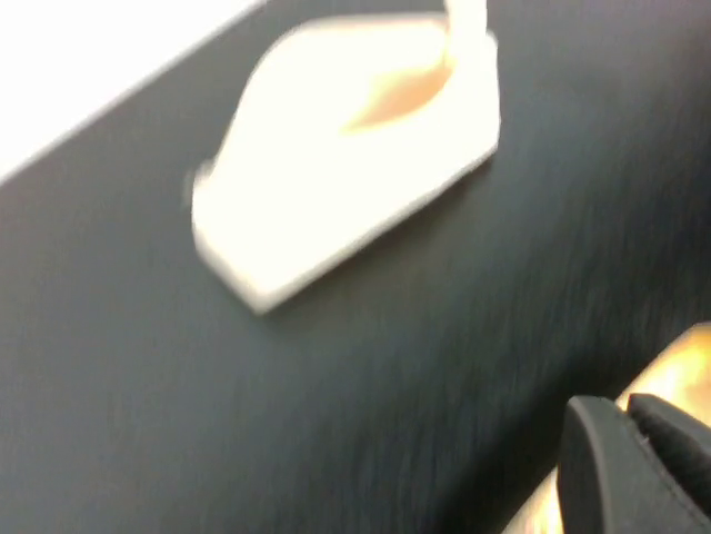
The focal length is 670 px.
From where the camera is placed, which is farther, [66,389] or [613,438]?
[66,389]

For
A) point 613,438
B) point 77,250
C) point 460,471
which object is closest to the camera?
point 613,438

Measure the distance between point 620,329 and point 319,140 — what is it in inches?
8.09

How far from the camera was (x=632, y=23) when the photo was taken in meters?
0.504

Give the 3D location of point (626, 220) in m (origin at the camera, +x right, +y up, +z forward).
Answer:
(0.172, 0.035, 0.424)

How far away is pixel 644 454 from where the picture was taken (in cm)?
8.5

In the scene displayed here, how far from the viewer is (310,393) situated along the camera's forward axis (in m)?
0.385

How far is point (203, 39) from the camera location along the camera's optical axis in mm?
548

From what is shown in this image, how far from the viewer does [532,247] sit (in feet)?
1.379

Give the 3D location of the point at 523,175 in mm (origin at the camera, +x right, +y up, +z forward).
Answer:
(115, 67, 447)

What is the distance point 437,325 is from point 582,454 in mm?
303

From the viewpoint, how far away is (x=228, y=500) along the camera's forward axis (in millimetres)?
358

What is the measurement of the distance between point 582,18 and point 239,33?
0.268 m

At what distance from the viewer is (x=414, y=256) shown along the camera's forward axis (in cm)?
42.4

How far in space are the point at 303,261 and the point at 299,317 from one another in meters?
0.034

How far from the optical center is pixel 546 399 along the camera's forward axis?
14.77 inches

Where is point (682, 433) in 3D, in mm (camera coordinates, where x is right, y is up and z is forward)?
(46, -22, 93)

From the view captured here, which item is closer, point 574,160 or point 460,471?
point 460,471

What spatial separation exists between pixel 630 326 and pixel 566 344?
0.128 feet

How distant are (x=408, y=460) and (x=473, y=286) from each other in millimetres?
113

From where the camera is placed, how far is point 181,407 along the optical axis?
15.13 inches

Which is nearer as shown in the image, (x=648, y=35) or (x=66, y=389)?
(x=66, y=389)

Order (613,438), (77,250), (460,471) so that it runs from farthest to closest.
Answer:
(77,250)
(460,471)
(613,438)
